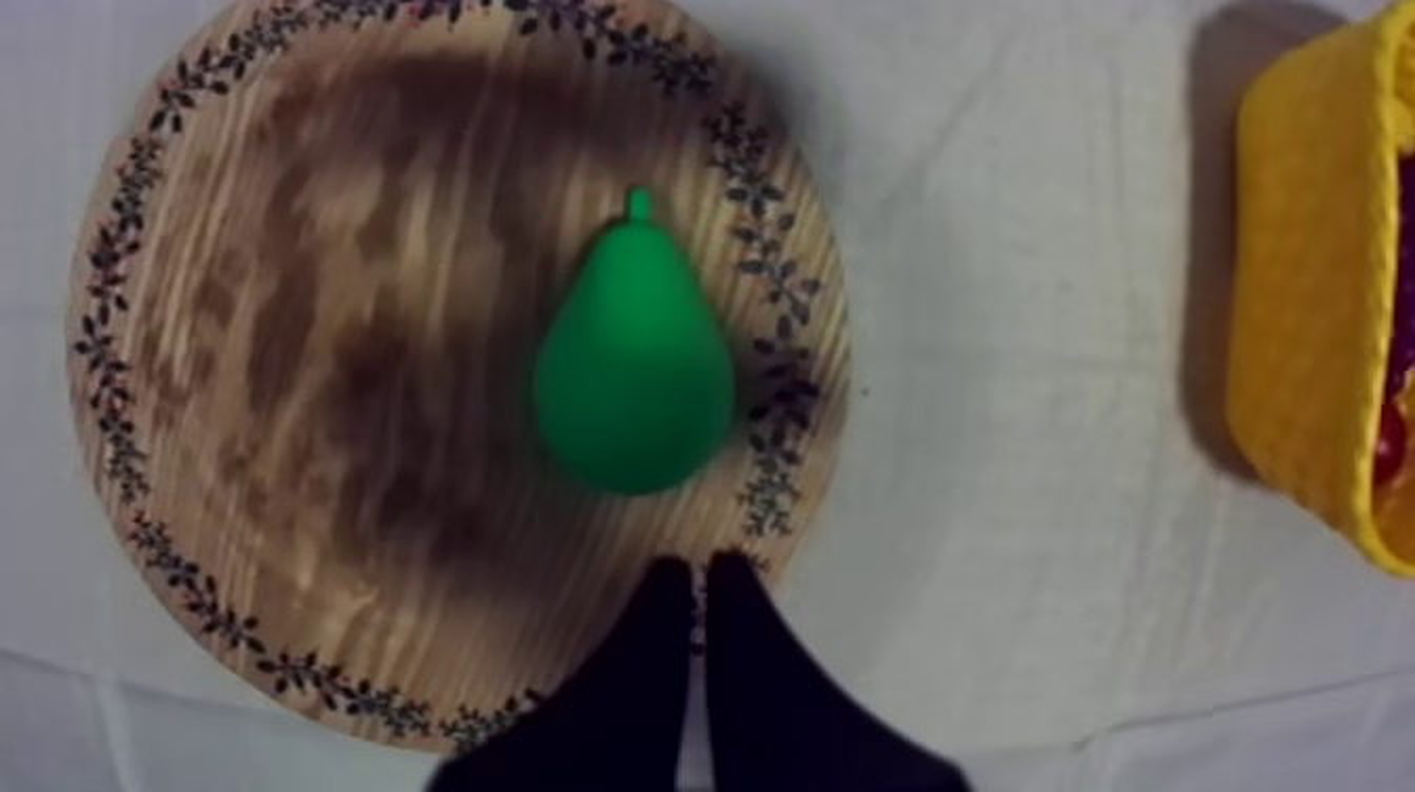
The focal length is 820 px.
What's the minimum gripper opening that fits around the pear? 56 mm
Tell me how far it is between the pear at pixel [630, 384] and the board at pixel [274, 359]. 143 mm
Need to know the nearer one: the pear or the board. The pear
